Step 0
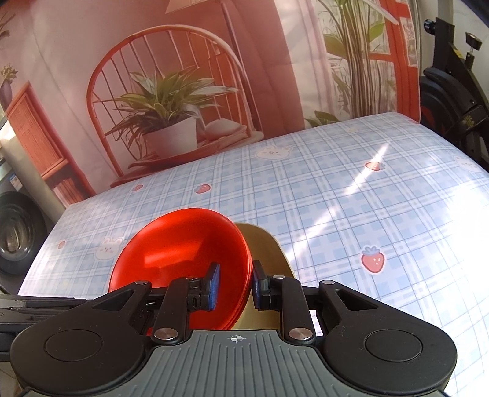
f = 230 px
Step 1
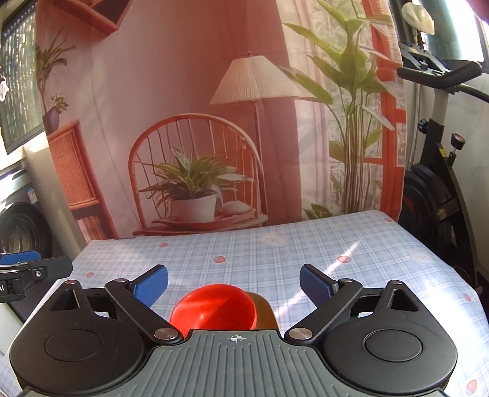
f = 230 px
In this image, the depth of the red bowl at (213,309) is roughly 0.33 metres.
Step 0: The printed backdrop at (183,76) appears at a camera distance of 0.45 metres.
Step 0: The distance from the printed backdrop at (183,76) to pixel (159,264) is 0.45 metres.
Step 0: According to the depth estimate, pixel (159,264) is 0.18 metres from the camera.
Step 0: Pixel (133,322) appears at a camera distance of 0.06 metres.
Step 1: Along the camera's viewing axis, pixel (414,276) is 0.33 metres out.
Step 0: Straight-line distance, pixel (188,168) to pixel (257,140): 0.22 metres.
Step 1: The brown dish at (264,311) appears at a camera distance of 0.30 metres.
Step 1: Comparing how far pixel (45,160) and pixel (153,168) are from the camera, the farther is pixel (45,160).
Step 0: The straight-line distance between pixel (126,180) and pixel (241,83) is 0.43 metres.
